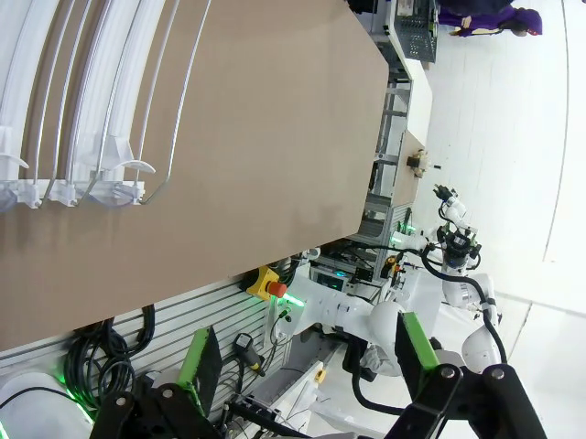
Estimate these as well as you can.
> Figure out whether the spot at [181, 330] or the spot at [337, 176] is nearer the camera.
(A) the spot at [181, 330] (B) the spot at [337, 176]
A
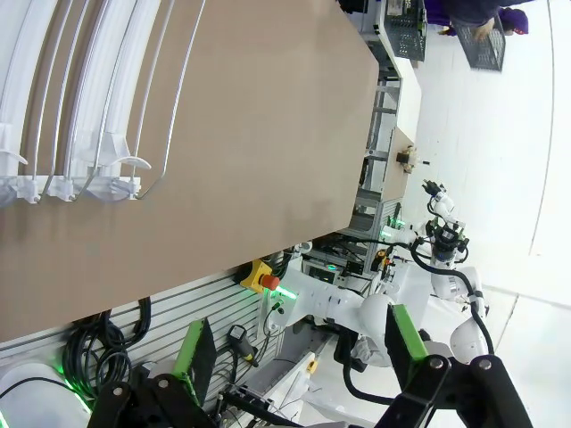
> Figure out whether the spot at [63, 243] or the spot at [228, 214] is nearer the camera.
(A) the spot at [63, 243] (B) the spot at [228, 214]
A
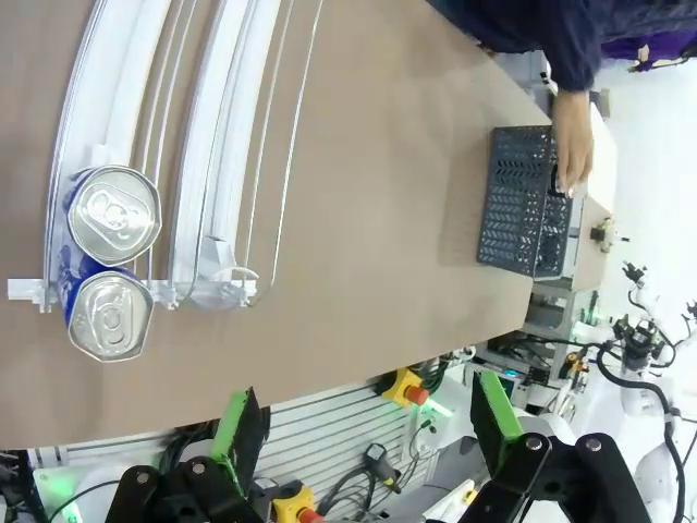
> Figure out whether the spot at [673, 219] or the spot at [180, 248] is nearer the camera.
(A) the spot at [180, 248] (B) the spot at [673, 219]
A
